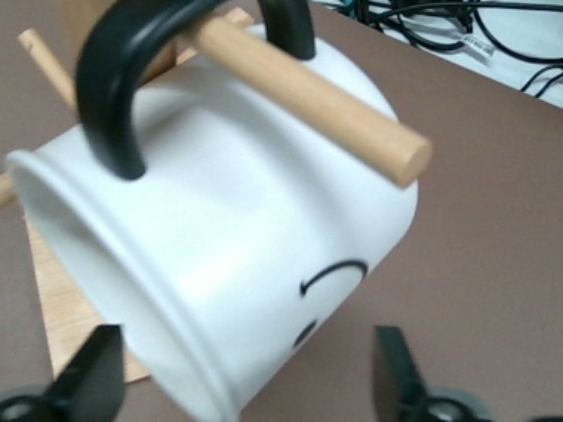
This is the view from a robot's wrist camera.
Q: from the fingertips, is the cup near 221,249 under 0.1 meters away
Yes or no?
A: Yes
